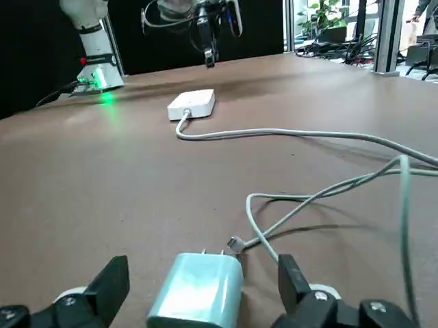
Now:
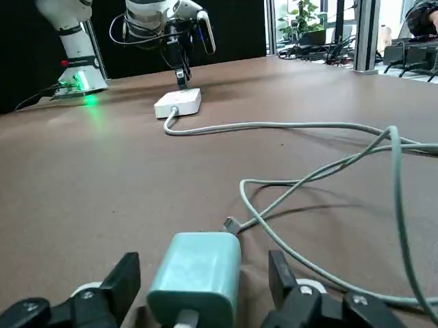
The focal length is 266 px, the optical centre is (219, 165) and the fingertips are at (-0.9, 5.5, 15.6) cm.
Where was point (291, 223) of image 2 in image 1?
[298, 243]
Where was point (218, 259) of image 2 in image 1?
[218, 285]
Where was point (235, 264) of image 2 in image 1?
[235, 290]
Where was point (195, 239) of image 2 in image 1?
[196, 261]
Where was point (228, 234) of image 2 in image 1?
[230, 257]
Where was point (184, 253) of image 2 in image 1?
[185, 276]
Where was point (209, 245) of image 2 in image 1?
[210, 269]
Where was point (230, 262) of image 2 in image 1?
[230, 288]
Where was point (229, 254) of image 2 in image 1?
[229, 280]
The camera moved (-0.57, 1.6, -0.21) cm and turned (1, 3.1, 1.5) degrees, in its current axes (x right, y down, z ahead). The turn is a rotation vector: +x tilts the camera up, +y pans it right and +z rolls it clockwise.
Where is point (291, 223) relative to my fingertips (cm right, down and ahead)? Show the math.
In image 1: (298, 243)
Lens distortion: small
Corrected for the turn = (298, 243) rotated by (-1, -3.1, -1.5) degrees = (285, 245)
Disparity in y = 245 - 223 = 22 px
Pixels from centre = 245 - 165 = 80 px
Depth = (focal length · move down - pixels from centre · move ahead) / disparity = (266 · 1.6 - 80 · (-0.21)) / 22 = (425.6 - (-16.8)) / 22 = 442.4 / 22 = 20.1 cm
Right of the camera = (x - centre x) · depth / focal length = (291 - 219) · 20.1 / 266 = 5.4 cm
Down from the camera = (y - centre y) · depth / focal length = (223 - 165) · 20.1 / 266 = 4.4 cm
Offset = (right, down, depth) - fingertips = (5.4, 4.4, 20.1) - (-0.9, 5.5, 15.6) = (6.3, -1.1, 4.5) cm
Between the fingers? no
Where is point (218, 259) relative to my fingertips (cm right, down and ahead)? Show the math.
In image 1: (218, 285)
Lens distortion: small
Corrected for the turn = (218, 285) rotated by (-1, -3.1, -1.5) degrees = (207, 291)
Disparity in y = 291 - 259 = 32 px
Pixels from centre = 291 - 165 = 126 px
Depth = (focal length · move down - pixels from centre · move ahead) / disparity = (266 · 1.6 - 126 · (-0.21)) / 32 = (425.6 - (-26.46)) / 32 = 452.06 / 32 = 14.1 cm
Right of the camera = (x - centre x) · depth / focal length = (218 - 219) · 14.1 / 266 = -0.1 cm
Down from the camera = (y - centre y) · depth / focal length = (259 - 165) · 14.1 / 266 = 5.0 cm
Offset = (right, down, depth) - fingertips = (-0.1, 5.0, 14.1) - (-0.9, 5.5, 15.6) = (0.8, -0.5, -1.5) cm
Between the fingers? yes
